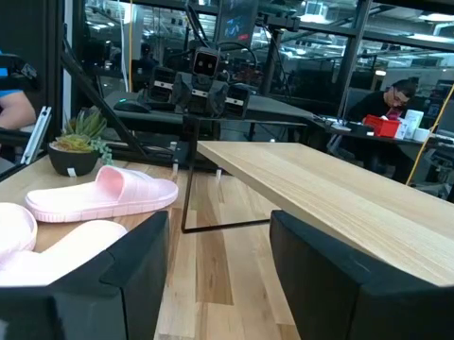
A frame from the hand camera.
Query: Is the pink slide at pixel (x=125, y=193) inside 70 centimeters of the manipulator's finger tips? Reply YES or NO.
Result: YES
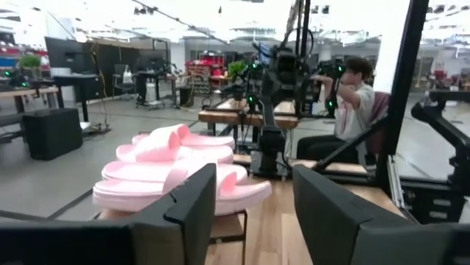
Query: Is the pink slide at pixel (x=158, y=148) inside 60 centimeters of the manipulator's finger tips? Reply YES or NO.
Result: YES
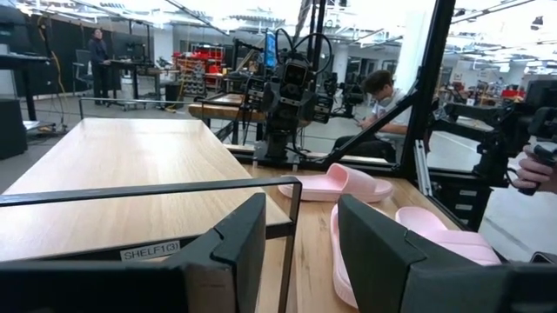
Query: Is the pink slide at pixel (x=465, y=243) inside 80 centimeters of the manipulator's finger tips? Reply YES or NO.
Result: YES
